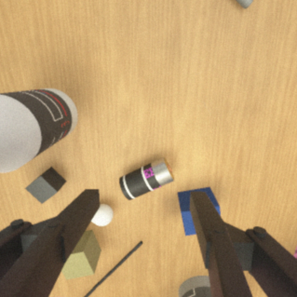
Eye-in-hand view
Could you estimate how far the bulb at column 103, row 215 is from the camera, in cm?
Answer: About 21.4 centimeters
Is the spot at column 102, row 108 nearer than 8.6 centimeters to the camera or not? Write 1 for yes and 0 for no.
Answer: 0
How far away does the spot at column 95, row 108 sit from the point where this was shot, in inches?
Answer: About 7.8 inches
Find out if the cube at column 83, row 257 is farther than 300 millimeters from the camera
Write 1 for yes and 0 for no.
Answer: 0
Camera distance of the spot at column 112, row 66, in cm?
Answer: About 18.5 centimeters
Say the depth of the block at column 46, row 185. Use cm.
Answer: About 20.1 centimeters
